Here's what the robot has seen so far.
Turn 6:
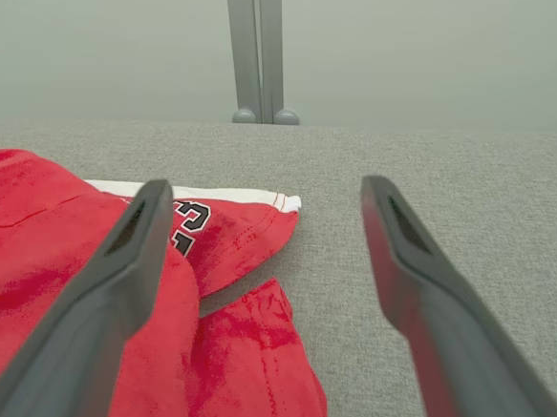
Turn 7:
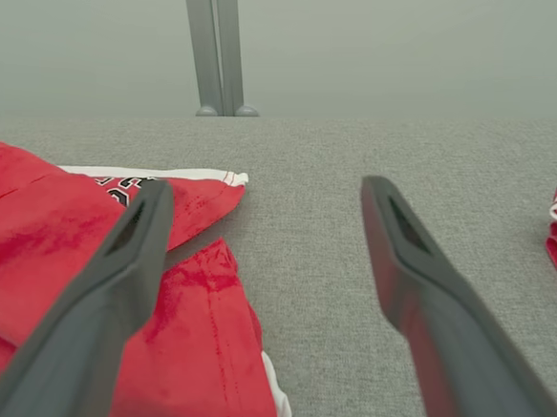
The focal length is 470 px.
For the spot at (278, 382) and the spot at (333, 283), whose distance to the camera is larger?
It's the spot at (333, 283).

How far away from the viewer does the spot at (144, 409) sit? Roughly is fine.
About 18 cm from the camera.

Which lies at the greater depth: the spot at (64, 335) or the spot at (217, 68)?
Looks like the spot at (217, 68).

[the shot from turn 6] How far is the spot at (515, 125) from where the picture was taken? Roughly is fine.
Somewhere near 70 cm.

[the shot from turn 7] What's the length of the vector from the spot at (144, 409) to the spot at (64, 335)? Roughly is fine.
They're about 13 cm apart.

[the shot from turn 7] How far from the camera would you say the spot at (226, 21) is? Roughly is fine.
Estimated at 68 cm.

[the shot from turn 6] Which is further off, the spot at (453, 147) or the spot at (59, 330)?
I think the spot at (453, 147).

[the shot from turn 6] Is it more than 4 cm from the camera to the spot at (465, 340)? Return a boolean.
True

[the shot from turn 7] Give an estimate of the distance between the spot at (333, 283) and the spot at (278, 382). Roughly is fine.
roughly 7 cm

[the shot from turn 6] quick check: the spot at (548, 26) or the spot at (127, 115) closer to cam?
The spot at (548, 26) sits closer.

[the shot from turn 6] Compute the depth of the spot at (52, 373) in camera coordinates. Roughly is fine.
It's roughly 6 cm from the lens.

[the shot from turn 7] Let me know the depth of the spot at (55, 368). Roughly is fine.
6 cm.

